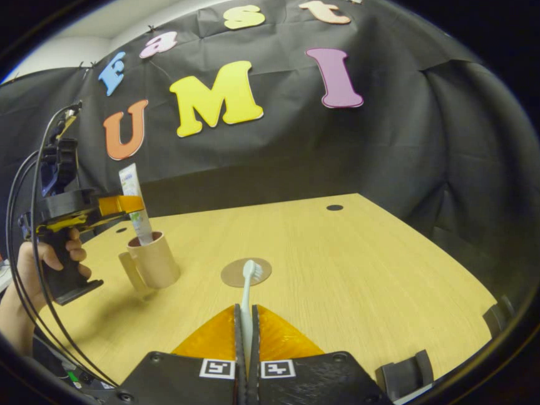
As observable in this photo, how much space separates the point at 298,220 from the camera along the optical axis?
1.731 feet

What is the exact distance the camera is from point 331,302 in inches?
8.58

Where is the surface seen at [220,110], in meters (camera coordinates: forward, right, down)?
(0.668, -0.175, -0.396)

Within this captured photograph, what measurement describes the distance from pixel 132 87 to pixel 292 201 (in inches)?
40.32

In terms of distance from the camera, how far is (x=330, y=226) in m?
0.459

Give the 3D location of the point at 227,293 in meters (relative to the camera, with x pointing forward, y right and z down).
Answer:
(0.261, -0.060, 0.150)

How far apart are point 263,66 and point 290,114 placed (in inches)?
10.43

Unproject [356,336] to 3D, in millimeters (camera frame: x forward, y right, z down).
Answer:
(152, 97, 155)

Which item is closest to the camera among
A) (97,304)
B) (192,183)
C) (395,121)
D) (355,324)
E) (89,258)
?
(355,324)

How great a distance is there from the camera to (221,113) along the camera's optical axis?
0.669 meters

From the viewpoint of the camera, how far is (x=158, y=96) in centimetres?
68.5

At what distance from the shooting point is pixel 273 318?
114mm

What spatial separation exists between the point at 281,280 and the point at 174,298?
16.9cm

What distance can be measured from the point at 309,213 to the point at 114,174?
94.7 centimetres

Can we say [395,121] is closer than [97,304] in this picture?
No

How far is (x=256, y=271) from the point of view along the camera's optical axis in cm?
18.3

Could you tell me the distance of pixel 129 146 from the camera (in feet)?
2.452

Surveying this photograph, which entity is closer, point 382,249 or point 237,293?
point 237,293

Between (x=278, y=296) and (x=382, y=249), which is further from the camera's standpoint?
(x=382, y=249)

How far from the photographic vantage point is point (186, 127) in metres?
0.704

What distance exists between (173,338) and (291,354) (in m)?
0.187

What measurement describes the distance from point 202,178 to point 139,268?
53.5cm

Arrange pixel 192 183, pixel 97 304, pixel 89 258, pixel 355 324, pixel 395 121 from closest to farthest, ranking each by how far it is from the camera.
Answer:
pixel 355 324, pixel 97 304, pixel 89 258, pixel 395 121, pixel 192 183
